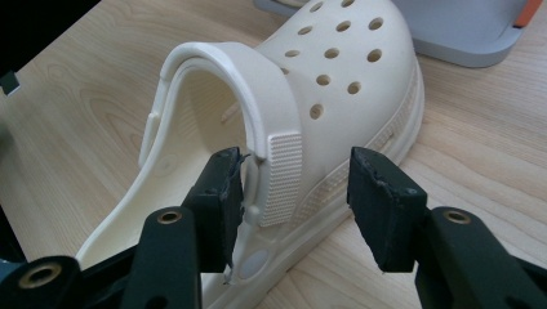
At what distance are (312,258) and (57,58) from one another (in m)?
0.410

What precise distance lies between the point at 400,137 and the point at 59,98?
358 millimetres

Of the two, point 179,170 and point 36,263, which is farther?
point 179,170

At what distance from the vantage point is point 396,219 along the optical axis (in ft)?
0.233

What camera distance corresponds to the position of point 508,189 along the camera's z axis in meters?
0.154

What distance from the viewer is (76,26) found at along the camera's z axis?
39.3 cm

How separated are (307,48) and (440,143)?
0.340 feet

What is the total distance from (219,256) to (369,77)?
115 mm

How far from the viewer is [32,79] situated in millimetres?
356

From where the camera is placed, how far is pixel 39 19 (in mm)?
398

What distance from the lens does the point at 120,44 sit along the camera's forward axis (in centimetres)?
33.7

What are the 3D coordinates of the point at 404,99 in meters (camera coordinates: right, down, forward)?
(0.070, -0.029, 0.150)

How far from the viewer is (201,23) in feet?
1.019

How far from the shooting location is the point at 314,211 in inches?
5.49

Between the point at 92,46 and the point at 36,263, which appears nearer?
the point at 36,263

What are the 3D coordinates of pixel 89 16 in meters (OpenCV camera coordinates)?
(-0.262, -0.198, 0.398)
